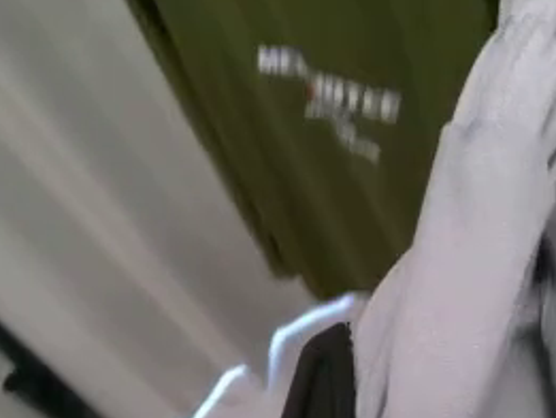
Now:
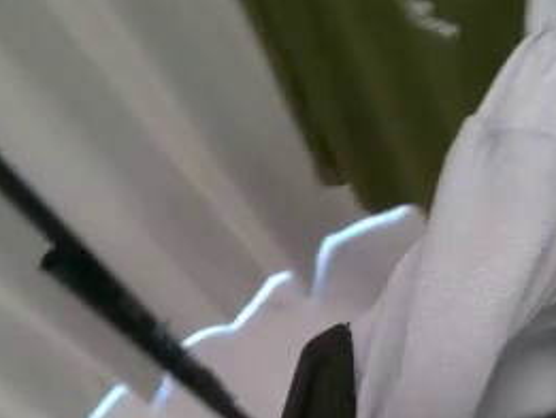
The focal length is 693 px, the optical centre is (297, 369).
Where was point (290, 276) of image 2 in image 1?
[244, 370]
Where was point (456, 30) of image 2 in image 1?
[380, 150]
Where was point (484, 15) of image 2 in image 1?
[406, 137]
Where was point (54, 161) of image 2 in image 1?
[7, 275]
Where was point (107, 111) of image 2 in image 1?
[59, 227]
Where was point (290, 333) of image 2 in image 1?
out of view
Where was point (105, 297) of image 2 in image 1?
[67, 411]
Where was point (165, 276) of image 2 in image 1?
[121, 379]
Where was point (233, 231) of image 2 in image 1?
[186, 331]
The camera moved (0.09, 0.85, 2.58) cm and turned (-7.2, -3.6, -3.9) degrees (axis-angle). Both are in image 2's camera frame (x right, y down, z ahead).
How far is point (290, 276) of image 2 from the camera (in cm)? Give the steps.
In image 1: (244, 370)
Lens distortion: small
With the camera's turn undone = (244, 370) rotated by (7.2, 3.6, 3.9) degrees = (290, 280)
Shift in y = 280 − 276 = 4 px, too small to triangulate
Depth by eye ≈ 148.5 cm
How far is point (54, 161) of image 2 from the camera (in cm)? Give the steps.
In image 1: (7, 275)
Lens distortion: small
With the camera's turn undone = (7, 275) rotated by (7.2, 3.6, 3.9) degrees = (60, 169)
Shift in y = 169 − 161 = 8 px, too small to triangulate
Depth by eye ≈ 112.9 cm
